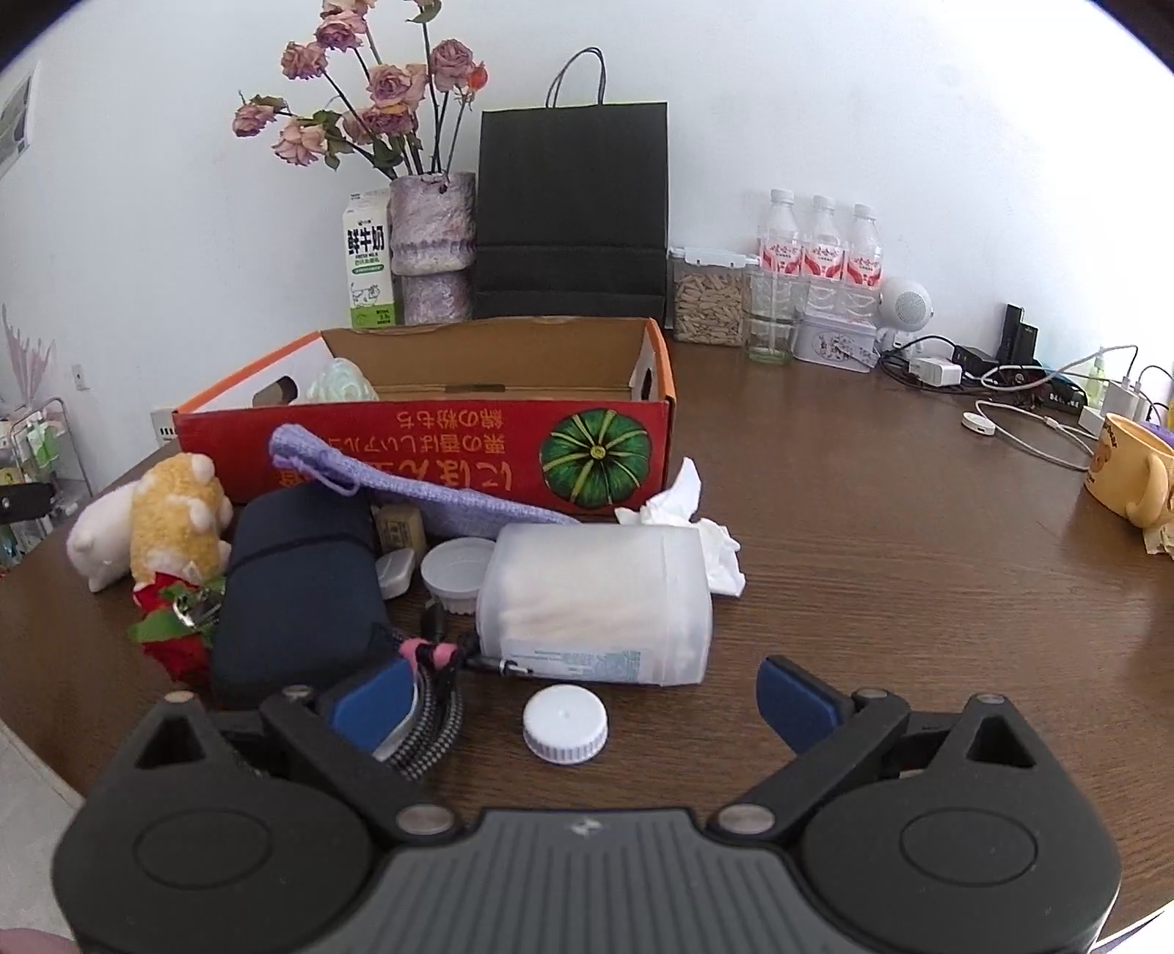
Judging by the image, how wide do you think the white bottle cap is? I need it in mm. Reply in plain English.
The real width of the white bottle cap is roughly 30 mm.

Estimate, in the real 3D scene, the distance from the white bottle cap @ (565, 722) to the frosted plastic jar @ (599, 605). I need it in mm. Reply in plain English.
Straight-line distance, the white bottle cap to the frosted plastic jar: 43 mm.

Find the distance between the frosted plastic jar and the camera. I need it in mm. Reply in plain English.
The image puts the frosted plastic jar at a depth of 192 mm.

